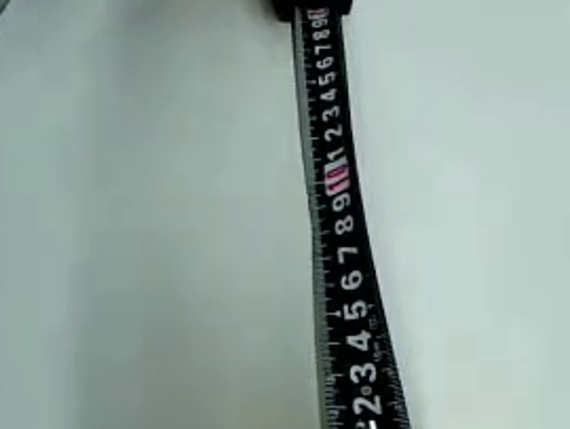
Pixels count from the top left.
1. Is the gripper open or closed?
Can't tell; no gripper is clearly visible.
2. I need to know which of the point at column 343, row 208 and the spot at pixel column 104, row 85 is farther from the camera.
The spot at pixel column 104, row 85
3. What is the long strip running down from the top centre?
It is a measuring tape.
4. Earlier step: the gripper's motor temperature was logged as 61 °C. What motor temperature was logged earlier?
The logged motor temperature was 61 °C.
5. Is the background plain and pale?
Yes, it is.
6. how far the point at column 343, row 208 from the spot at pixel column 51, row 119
Approximately 16.7 cm
